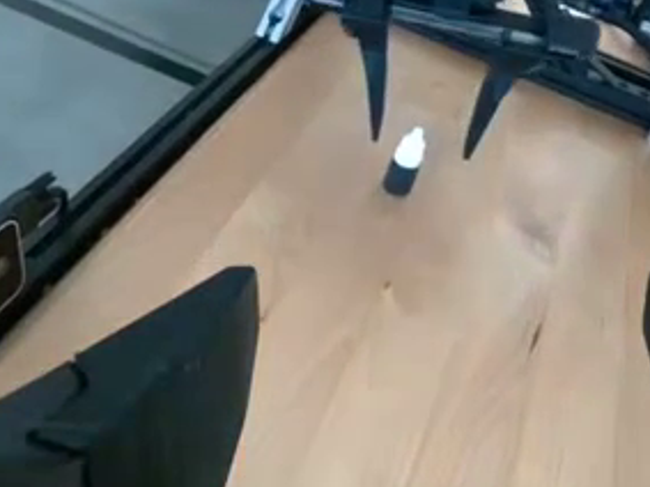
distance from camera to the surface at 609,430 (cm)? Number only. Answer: 38.5
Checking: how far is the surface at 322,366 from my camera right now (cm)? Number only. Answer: 37.6
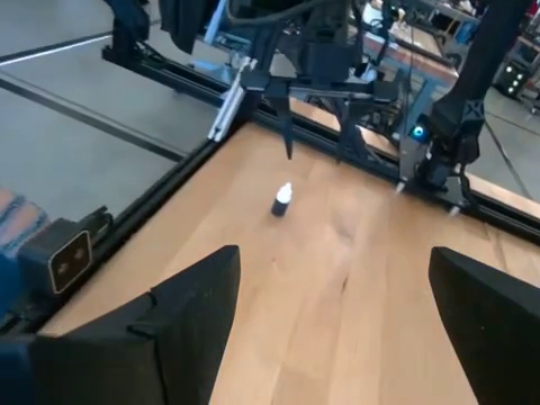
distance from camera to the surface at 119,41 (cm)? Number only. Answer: 66.7
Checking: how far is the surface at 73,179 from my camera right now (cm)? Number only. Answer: 162.9
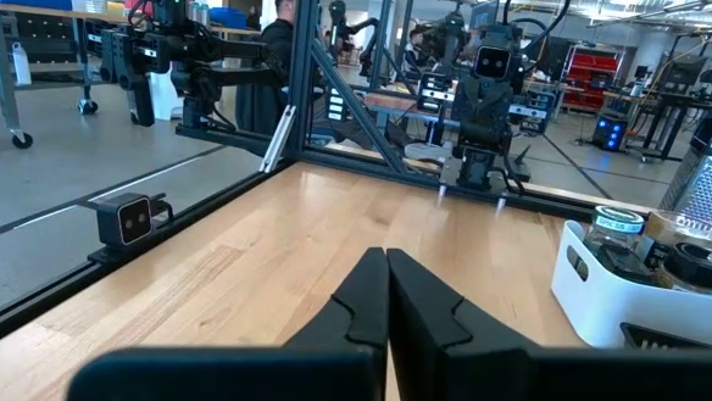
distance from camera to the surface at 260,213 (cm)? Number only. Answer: 55.8
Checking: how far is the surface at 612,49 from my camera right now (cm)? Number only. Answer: 497.0
